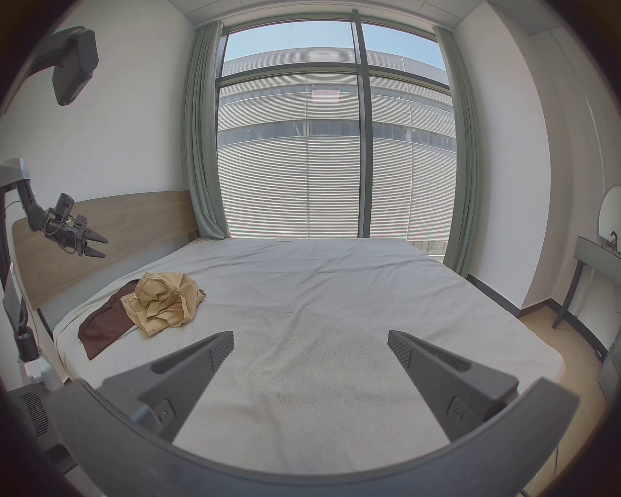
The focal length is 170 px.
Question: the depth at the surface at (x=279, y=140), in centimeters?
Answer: 134.5 centimeters.

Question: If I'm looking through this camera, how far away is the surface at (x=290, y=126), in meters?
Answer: 1.307 meters.

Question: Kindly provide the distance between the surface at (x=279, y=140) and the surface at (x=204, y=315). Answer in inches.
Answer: 58.2 inches.

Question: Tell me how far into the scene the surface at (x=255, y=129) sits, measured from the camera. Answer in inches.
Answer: 51.5 inches.

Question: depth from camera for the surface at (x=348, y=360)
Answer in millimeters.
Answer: 343 millimeters.

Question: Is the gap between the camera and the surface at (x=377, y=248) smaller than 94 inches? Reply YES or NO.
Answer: YES.

